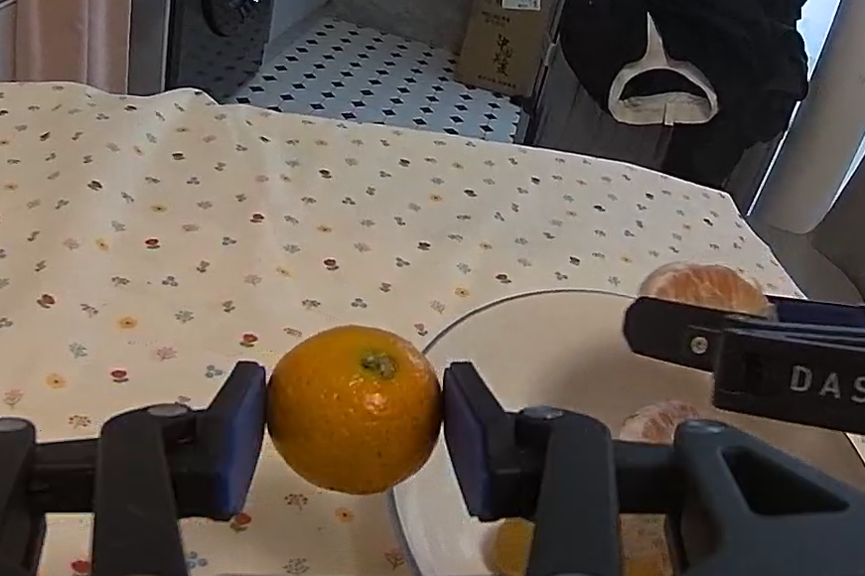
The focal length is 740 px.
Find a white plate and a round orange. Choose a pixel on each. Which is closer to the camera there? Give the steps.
White plate: pixel (555, 345), depth ~ 29.4 cm
Round orange: pixel (352, 398), depth ~ 13.5 cm
Depths: 13.5 < 29.4
Answer: round orange
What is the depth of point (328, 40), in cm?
257.6
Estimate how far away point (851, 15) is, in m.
1.015
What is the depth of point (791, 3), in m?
1.059
